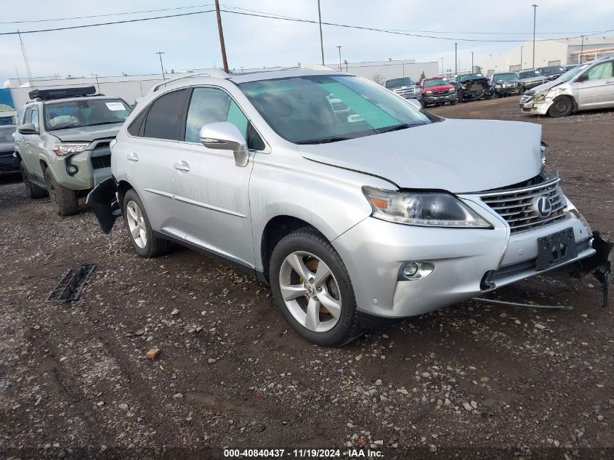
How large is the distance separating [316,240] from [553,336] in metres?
1.59

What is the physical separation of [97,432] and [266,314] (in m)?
1.43

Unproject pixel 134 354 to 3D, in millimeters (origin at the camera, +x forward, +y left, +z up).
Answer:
(3277, 1164, -845)

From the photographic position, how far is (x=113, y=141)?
206 inches

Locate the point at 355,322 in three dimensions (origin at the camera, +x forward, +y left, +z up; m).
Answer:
(2.80, -0.28, -0.53)

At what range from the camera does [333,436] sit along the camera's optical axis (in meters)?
2.37

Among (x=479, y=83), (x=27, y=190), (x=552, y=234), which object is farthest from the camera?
(x=479, y=83)

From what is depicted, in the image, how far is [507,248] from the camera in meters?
2.54

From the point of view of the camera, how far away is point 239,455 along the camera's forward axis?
2312mm

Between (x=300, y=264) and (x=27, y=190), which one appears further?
(x=27, y=190)

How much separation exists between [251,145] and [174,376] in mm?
1581

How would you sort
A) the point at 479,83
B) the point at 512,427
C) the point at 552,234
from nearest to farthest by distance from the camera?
the point at 512,427
the point at 552,234
the point at 479,83

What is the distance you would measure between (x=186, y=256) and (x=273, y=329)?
6.65 ft

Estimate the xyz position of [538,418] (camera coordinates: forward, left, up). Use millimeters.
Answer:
(2338, -1115, -908)

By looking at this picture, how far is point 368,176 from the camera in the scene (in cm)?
262

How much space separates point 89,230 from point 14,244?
0.94 m

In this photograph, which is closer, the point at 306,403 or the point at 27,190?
the point at 306,403

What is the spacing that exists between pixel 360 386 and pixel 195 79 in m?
2.87

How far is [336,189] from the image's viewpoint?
2695mm

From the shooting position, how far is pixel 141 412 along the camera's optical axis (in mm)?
2662

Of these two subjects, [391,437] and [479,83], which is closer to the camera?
[391,437]

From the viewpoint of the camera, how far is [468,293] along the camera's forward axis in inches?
100

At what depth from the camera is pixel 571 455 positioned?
2.10 metres
